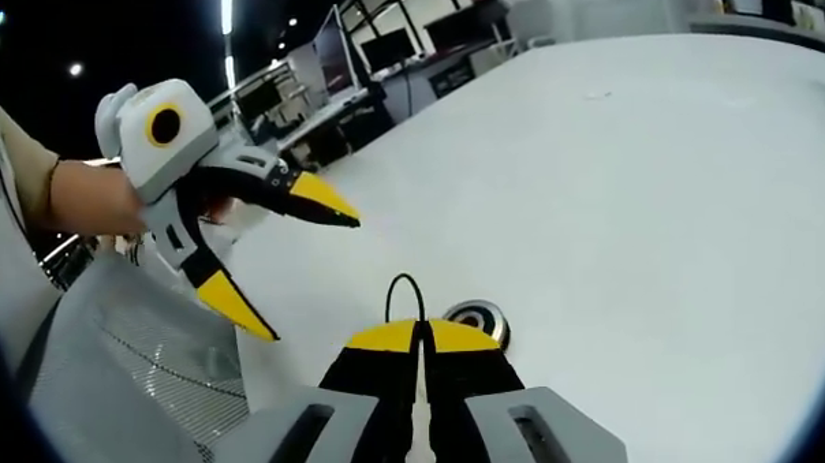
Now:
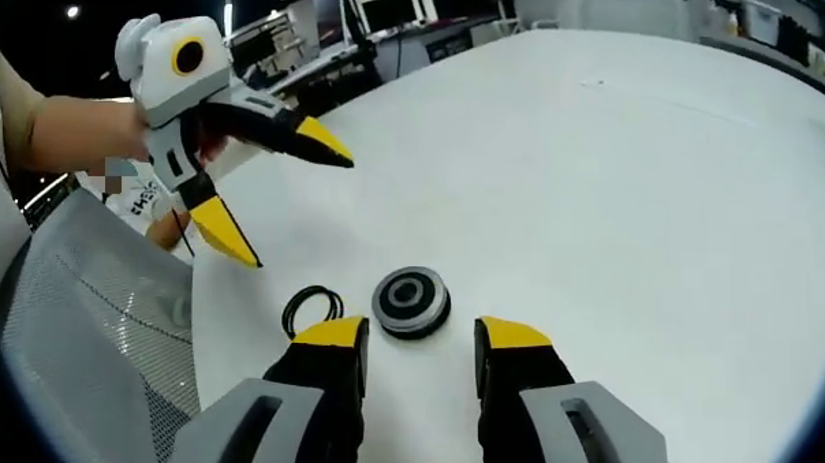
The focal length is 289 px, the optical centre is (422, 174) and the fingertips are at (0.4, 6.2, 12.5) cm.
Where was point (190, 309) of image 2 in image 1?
[239, 366]
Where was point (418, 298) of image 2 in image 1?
[481, 329]
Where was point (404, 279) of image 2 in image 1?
[465, 313]
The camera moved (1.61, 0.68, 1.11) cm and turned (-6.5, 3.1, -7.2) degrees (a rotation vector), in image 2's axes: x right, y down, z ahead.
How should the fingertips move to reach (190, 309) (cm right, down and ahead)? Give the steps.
Same point in image 1: (239, 366)
Lens distortion: too large to triangulate
Estimated depth ≈ 19.3 cm
Right of the camera ≈ -22.9 cm
Down from the camera ≈ 13.3 cm
Offset = (right, down, depth) − fingertips = (-22.9, 13.3, 19.3) − (0.4, 6.2, 12.5) = (-23.3, 7.1, 6.8) cm
Would closing now pinch that exact spot? no
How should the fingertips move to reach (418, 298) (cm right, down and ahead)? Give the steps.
Same point in image 1: (481, 329)
Lens distortion: too large to triangulate
Estimated depth ≈ 14.2 cm
Right of the camera ≈ -0.2 cm
Down from the camera ≈ 6.5 cm
Offset = (right, down, depth) − fingertips = (-0.2, 6.5, 14.2) − (0.4, 6.2, 12.5) = (-0.6, 0.3, 1.7) cm
Would closing now pinch that exact spot? no
